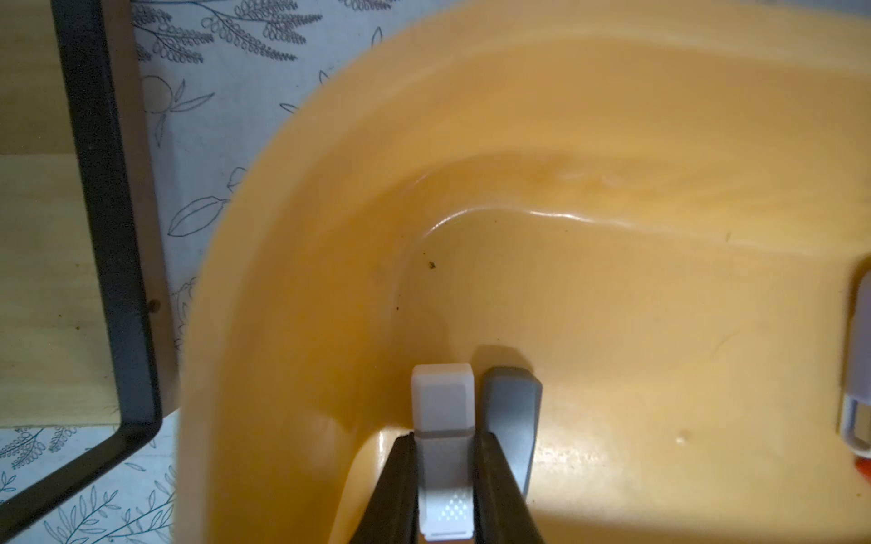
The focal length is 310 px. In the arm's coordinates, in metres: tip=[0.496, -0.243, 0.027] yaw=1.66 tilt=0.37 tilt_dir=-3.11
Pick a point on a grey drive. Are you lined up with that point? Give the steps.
Grey drive: at (512, 410)
Going straight down, the gripper lands at: (438, 444)
Gap right in the image ≈ 0.023 m
Gap up in the image ≈ 0.010 m
Image right, in the arm's axes = (cos(yaw), sin(yaw)) = (cos(1.66), sin(1.66)) = (-0.089, 0.996)
Image up, in the arm's axes = (-sin(yaw), cos(yaw)) = (-0.996, -0.089)
Move = gap right × image right + gap up × image up = 0.023 × (-0.089, 0.996) + 0.010 × (-0.996, -0.089) = (-0.012, 0.022) m
New position = tip + move = (0.496, -0.243) + (-0.012, 0.022) = (0.484, -0.221) m
Distance to move = √((-0.012)² + 0.022²) = 0.025 m
Lined up (within 0.02 m)? 0.025 ≥ 0.02, so no
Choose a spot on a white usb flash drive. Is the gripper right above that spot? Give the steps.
White usb flash drive: at (442, 405)
Going straight down, the gripper lands at: (438, 444)
Gap right in the image ≈ 0.001 m
Gap up in the image ≈ 0.019 m
Image right, in the arm's axes = (cos(yaw), sin(yaw)) = (cos(1.66), sin(1.66)) = (-0.089, 0.996)
Image up, in the arm's axes = (-sin(yaw), cos(yaw)) = (-0.996, -0.089)
Move = gap right × image right + gap up × image up = 0.001 × (-0.089, 0.996) + 0.019 × (-0.996, -0.089) = (-0.019, -0.001) m
New position = tip + move = (0.496, -0.243) + (-0.019, -0.001) = (0.477, -0.244) m
Distance to move = √((-0.019)² + (-0.001)²) = 0.019 m
Lined up (within 0.02 m)? 0.019 < 0.02, so yes
